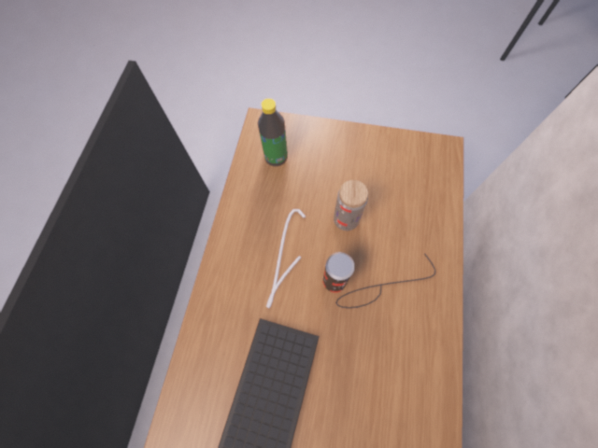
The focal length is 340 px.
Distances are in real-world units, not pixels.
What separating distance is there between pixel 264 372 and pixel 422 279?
38.9 cm

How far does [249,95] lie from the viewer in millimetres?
1749

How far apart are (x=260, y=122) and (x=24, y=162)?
1.526 metres

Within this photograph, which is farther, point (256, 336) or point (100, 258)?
point (100, 258)

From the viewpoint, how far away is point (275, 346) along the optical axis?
26.87 inches

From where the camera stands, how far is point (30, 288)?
66.5cm

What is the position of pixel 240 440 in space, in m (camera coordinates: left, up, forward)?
(0.108, -0.401, 0.622)

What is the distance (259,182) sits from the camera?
2.766ft

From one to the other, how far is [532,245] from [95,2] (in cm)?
259.9

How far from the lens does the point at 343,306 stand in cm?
72.1

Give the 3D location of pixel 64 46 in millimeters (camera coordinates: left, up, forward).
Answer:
(1338, 1014, 1913)

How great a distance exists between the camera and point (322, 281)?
29.01 inches

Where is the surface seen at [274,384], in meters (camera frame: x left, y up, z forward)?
(0.048, -0.312, 0.654)

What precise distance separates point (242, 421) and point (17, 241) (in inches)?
56.36

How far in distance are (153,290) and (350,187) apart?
0.839 metres

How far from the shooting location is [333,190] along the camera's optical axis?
0.830 meters

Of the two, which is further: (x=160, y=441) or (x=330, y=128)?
(x=330, y=128)

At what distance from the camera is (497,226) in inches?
36.71

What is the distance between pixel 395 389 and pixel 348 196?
392mm

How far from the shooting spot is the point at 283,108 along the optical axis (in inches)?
67.43
